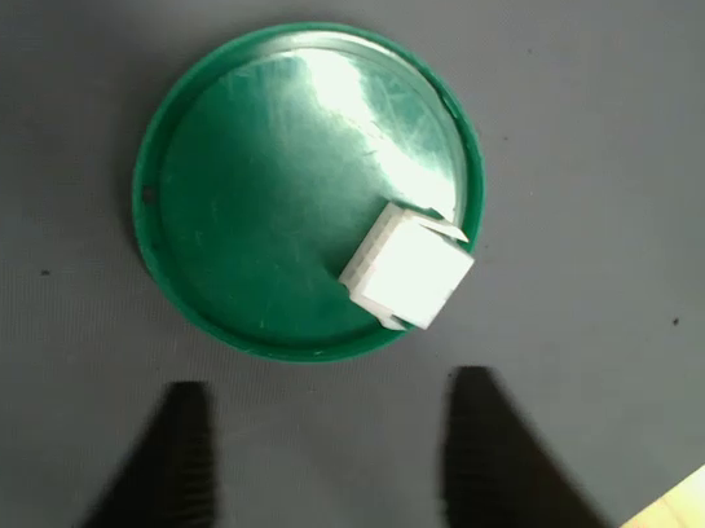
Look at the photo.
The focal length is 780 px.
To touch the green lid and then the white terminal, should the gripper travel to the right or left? Right.
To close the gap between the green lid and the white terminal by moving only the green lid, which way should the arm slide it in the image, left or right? Right.
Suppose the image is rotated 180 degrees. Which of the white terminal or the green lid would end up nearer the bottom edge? The green lid.
